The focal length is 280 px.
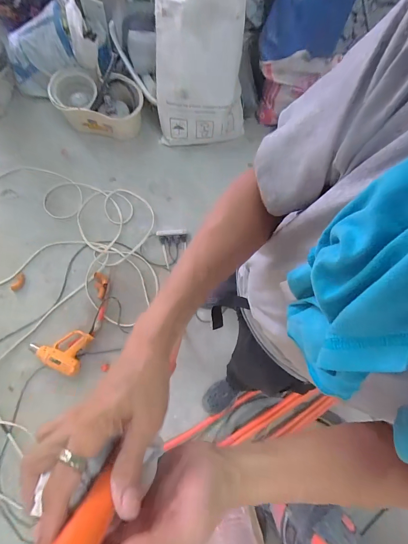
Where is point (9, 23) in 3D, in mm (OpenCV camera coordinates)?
(-1218, -1555, 1777)

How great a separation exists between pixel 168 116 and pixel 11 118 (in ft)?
3.322

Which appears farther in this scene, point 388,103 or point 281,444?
point 281,444

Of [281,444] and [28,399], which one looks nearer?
[281,444]

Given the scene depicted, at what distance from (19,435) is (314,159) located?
1662 mm

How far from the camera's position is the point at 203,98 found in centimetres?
142.2

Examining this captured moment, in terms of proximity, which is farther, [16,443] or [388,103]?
[16,443]

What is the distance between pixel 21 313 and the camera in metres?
1.417

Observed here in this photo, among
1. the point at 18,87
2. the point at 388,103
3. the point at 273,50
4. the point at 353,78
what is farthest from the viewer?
the point at 18,87

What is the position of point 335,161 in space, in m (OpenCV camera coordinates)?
(0.106, -0.089, 0.229)

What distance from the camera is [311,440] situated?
29.9cm

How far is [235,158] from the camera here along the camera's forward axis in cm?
176.1

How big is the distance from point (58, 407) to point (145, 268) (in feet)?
2.597

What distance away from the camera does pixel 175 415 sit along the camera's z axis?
1392 millimetres

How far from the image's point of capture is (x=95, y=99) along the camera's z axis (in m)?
1.473

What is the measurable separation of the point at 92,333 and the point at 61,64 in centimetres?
140.0

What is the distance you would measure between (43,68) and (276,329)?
1874 millimetres

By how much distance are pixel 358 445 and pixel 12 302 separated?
62.01 inches

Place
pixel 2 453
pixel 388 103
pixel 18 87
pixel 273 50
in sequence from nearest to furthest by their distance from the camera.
1. pixel 388 103
2. pixel 2 453
3. pixel 273 50
4. pixel 18 87

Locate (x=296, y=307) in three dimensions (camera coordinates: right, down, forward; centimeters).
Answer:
(8.8, 3.3, 27.0)

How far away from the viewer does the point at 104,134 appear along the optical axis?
5.356ft

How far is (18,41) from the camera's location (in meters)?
1.504

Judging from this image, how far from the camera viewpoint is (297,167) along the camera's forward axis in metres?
0.277
